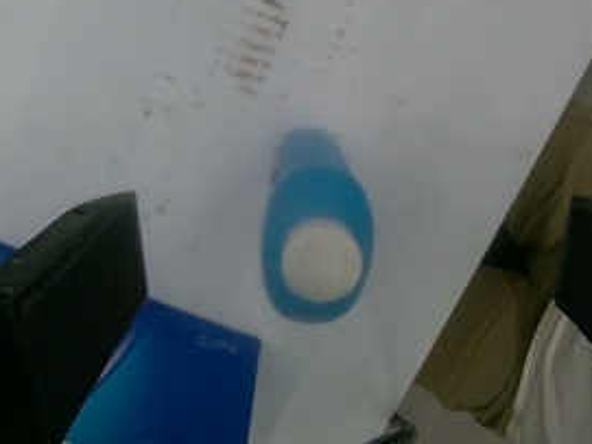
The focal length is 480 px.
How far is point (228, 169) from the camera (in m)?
0.37
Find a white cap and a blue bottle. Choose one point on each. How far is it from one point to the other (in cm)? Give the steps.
White cap: pixel (322, 256), depth ≈ 18.2 cm
Blue bottle: pixel (320, 215), depth ≈ 19.9 cm
Gap across the image ≈ 1.5 cm
Depth gap = 19.9 − 18.2 = 1.7 cm
Total distance = √(gap across the image² + depth gap²) = √(1.5² + 1.7²) = 2.3 cm
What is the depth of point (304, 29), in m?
0.35
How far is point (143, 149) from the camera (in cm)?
36.5
